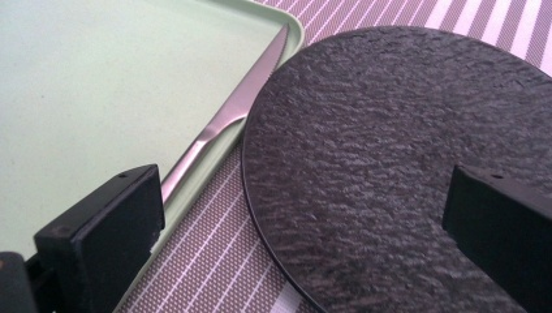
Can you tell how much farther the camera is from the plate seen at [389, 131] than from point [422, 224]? 2.9 cm.
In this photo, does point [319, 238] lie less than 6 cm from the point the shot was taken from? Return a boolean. False
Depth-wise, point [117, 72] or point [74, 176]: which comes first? Point [74, 176].
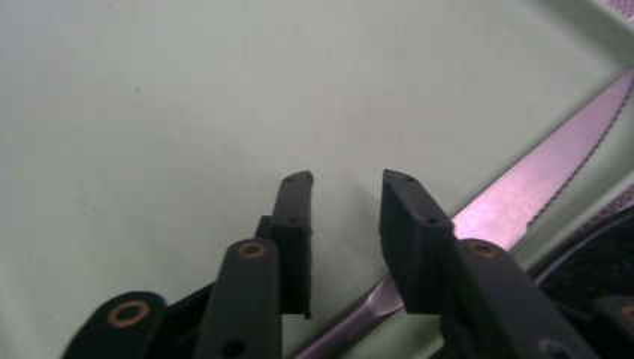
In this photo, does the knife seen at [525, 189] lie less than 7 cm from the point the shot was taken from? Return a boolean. False
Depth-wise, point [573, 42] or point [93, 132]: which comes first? Point [573, 42].
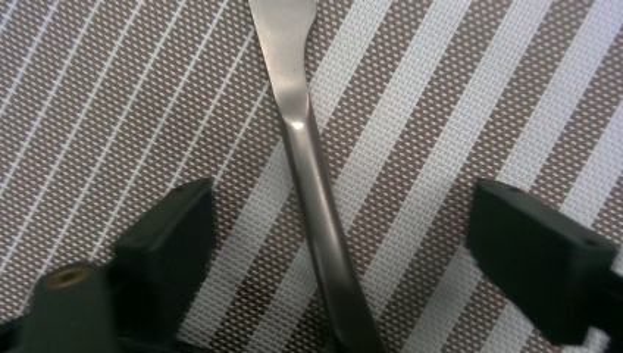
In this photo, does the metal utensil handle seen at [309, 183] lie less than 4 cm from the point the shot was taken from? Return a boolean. False
